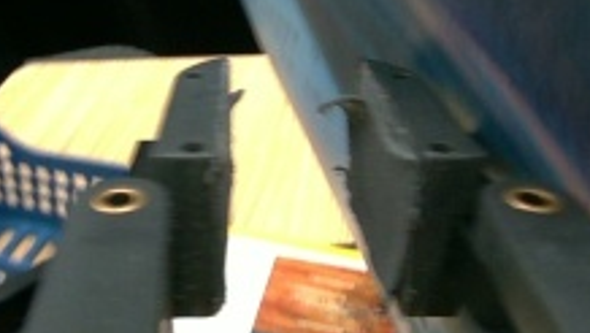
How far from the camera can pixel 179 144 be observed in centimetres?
8.4

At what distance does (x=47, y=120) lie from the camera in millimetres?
578

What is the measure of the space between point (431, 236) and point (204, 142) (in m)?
0.034

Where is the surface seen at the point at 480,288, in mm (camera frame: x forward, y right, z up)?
(80, 24, -16)

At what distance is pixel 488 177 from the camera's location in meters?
0.084

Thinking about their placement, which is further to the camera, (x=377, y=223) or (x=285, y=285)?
(x=285, y=285)

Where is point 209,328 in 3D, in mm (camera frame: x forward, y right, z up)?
(311, -45, -84)

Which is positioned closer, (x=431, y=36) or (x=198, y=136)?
(x=198, y=136)

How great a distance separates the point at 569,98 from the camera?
86 millimetres

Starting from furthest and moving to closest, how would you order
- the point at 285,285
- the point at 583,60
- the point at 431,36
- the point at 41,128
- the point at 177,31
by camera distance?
the point at 177,31
the point at 41,128
the point at 285,285
the point at 431,36
the point at 583,60

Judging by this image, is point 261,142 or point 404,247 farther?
point 261,142

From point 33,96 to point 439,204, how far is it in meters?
0.622

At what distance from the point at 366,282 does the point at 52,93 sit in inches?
17.58

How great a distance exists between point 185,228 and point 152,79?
0.543 metres

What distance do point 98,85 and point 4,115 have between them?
0.105m

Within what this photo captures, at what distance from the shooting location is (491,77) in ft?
0.328

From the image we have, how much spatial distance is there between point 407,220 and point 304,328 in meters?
0.231

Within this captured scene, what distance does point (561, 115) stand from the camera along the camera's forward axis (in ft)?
0.293

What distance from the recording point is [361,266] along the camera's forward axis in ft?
1.049

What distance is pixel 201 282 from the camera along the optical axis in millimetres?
88

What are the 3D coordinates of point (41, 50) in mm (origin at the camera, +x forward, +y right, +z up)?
(1627, -730, 335)

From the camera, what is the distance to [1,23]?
4.974 feet

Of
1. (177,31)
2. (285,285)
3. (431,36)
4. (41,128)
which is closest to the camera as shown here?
(431,36)
